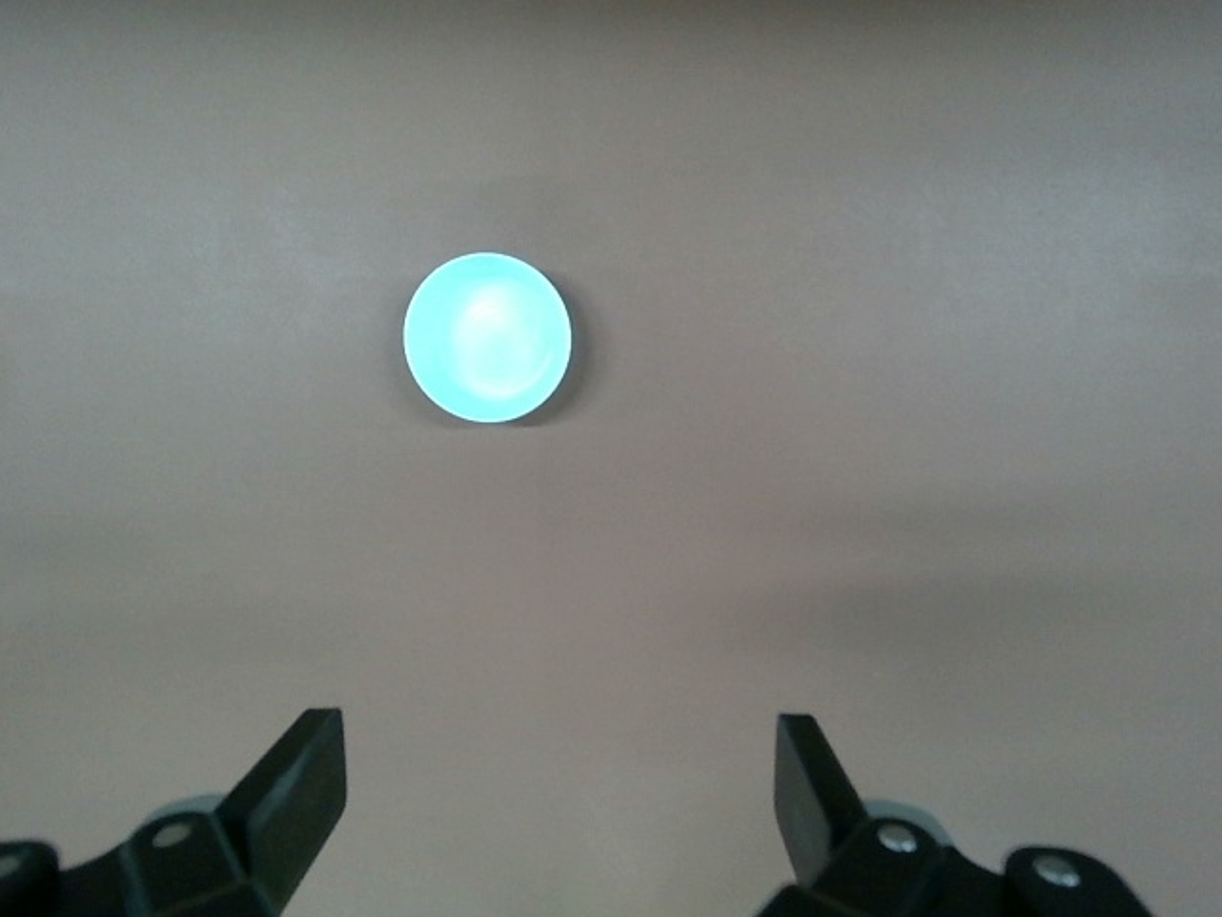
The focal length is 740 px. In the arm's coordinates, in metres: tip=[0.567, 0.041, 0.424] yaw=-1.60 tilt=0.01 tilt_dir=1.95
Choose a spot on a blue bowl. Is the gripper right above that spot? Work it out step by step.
Blue bowl: pixel (487, 337)
Spot straight below the gripper: (602, 472)
Offset right in the picture ≈ -0.085 m
Offset up in the picture ≈ 0.107 m
Picture right, in the arm's axes = (cos(yaw), sin(yaw)) = (cos(-1.60), sin(-1.60)) = (-0.029, -1.000)
Picture up, in the arm's axes = (-sin(yaw), cos(yaw)) = (1.000, -0.029)
Move = offset right · picture right + offset up · picture up = -0.085 · (-0.029, -1.000) + 0.107 · (1.000, -0.029) = (0.109, 0.082) m
Target = tip + move = (0.567, 0.041) + (0.109, 0.082) = (0.676, 0.123) m
Length of the move = √(0.109² + 0.082²) = 0.136 m
Lined up (within 0.02 m)? 0.136 ≥ 0.02, so no
